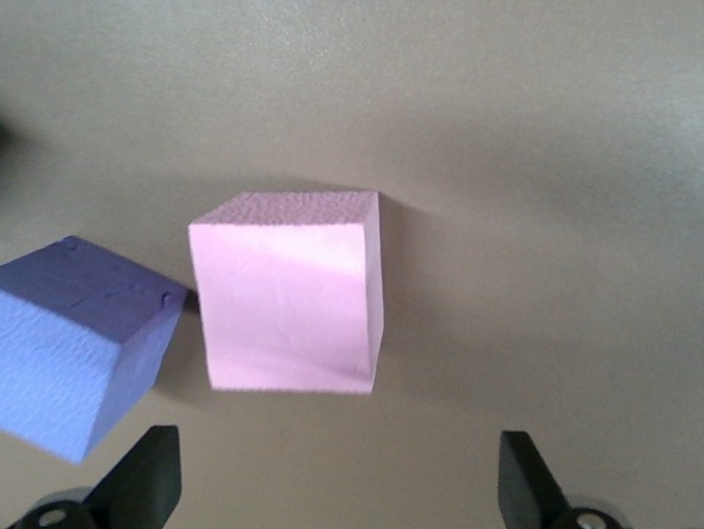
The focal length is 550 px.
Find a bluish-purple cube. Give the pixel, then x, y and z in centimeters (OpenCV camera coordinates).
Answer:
[62,345], at (-10.6, 3.0, 20.4)

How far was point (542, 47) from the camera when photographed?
206 millimetres

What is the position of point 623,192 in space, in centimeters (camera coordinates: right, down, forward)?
(11.3, -3.0, 22.0)

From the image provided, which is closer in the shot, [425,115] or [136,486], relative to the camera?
[136,486]

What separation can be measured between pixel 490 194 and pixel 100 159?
6.73 inches

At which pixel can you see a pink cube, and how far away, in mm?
(289, 289), 189 mm

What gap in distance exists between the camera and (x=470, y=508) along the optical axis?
279mm

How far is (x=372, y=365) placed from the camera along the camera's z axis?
0.201 metres

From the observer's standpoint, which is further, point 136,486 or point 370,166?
point 370,166

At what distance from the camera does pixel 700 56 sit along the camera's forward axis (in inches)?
7.89

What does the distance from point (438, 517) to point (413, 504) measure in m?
0.015

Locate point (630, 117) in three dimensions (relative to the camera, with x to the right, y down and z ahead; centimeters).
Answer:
(11.1, -5.9, 21.1)

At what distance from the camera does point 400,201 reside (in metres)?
0.233

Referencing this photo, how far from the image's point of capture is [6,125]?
0.796 ft

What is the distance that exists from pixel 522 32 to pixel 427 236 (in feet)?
0.295

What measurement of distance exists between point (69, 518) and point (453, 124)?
0.182m

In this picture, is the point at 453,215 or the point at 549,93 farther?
the point at 453,215

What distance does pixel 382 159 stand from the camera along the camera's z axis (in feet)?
0.747

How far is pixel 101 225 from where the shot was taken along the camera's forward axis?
9.94 inches
